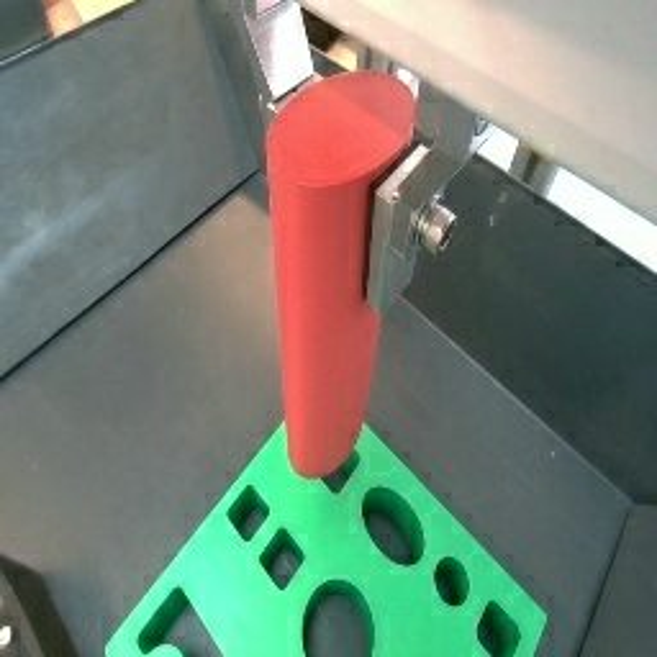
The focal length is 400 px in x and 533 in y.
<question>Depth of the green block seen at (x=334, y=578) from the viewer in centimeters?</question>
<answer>Looks like 30.4 cm.</answer>
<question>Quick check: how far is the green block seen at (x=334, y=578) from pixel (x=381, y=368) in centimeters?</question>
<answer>approx 18.7 cm</answer>
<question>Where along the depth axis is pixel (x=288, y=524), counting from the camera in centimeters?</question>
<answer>The camera is 32.0 cm from pixel (x=288, y=524).</answer>
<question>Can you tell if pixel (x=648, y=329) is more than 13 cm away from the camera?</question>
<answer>yes</answer>
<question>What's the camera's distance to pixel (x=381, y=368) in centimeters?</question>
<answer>44.4 cm from the camera.</answer>
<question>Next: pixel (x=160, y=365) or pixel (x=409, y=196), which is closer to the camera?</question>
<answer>I'd say pixel (x=409, y=196).</answer>
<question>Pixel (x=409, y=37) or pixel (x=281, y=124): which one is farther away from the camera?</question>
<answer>Pixel (x=281, y=124), by depth.</answer>
